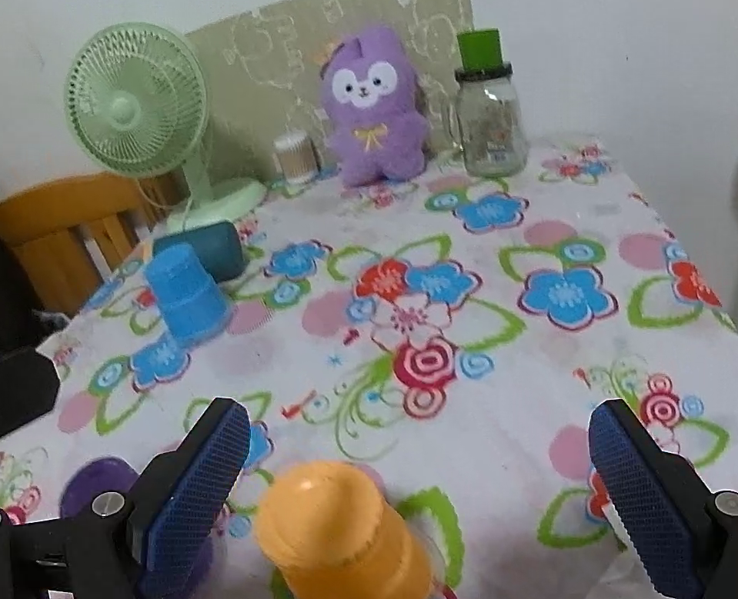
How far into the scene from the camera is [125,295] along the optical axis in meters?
0.565

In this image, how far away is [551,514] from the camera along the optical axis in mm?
220

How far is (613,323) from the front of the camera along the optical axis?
319mm

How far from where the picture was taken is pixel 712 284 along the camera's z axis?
2.500 ft

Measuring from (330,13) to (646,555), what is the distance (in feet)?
2.383

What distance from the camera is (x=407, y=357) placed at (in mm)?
350

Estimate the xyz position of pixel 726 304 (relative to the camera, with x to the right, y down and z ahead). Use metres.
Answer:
(0.737, 0.020, 0.778)

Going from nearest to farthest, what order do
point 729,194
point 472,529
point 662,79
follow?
point 472,529
point 662,79
point 729,194

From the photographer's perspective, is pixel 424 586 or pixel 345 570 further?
pixel 424 586

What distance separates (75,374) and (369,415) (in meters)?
0.348

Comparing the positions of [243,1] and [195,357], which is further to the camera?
[243,1]

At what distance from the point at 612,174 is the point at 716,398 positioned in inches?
14.25

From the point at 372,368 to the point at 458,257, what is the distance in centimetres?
15.5

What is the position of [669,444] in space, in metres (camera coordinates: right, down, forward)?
(0.172, 0.087, 0.225)

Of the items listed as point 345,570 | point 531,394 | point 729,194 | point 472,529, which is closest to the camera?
point 345,570

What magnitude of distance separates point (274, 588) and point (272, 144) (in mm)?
679

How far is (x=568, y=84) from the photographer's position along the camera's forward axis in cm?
61.4

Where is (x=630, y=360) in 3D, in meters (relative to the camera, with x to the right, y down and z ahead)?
(0.177, 0.044, 0.287)

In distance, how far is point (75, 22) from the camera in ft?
2.084

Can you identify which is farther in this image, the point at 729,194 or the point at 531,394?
the point at 729,194

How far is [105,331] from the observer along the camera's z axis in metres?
0.500

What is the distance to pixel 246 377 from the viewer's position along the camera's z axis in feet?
1.234

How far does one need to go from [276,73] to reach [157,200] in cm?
31.1
